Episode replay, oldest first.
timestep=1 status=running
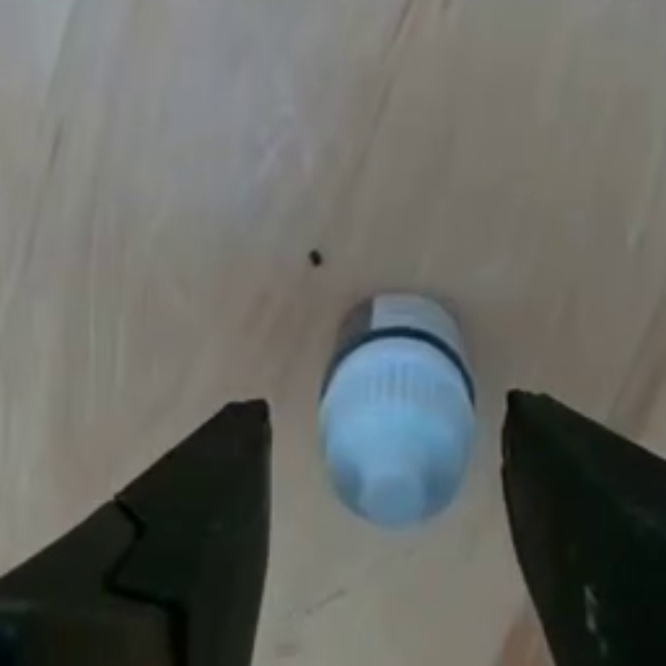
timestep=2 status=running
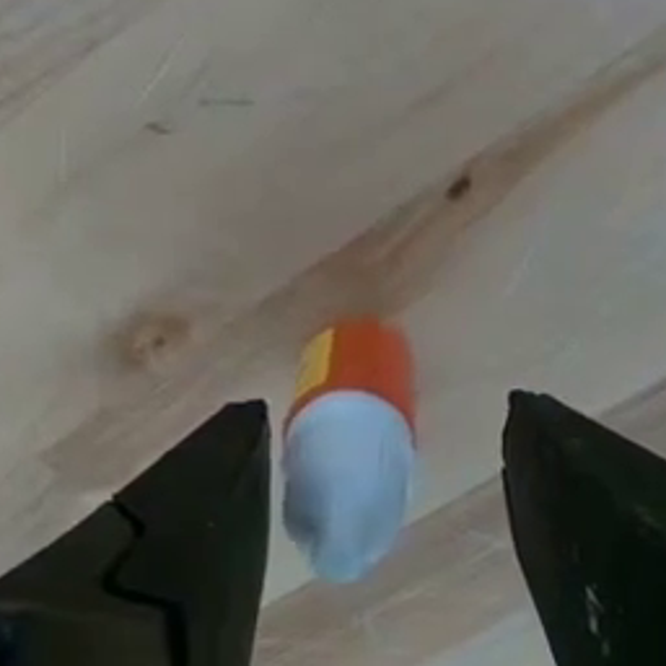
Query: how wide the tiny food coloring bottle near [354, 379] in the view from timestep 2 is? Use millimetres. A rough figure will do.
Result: Approx. 16 millimetres.
